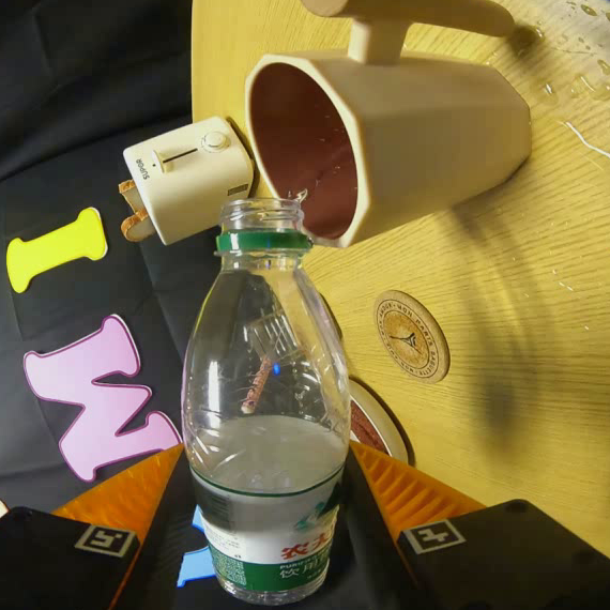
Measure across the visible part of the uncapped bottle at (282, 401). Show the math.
True span: about 5.6 cm
Edges: (182, 401), (349, 401)
Apparent span = 349 - 182 = 167 px
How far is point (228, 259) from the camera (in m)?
0.115
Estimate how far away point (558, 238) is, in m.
0.144
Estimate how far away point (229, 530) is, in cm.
10.4
